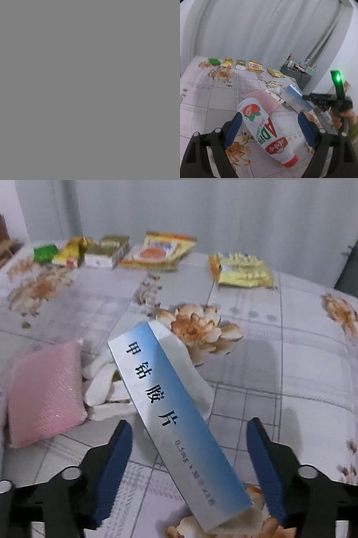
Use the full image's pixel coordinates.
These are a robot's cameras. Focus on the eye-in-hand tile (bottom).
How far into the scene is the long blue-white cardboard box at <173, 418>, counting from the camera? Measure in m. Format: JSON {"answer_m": 0.133}
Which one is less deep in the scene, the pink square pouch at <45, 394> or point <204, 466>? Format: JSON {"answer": "point <204, 466>"}
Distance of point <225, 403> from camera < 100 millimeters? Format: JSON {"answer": false}
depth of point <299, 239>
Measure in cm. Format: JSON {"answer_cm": 74.0}
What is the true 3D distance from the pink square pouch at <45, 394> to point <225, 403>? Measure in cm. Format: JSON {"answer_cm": 16.7}
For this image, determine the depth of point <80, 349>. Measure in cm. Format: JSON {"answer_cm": 24.7}
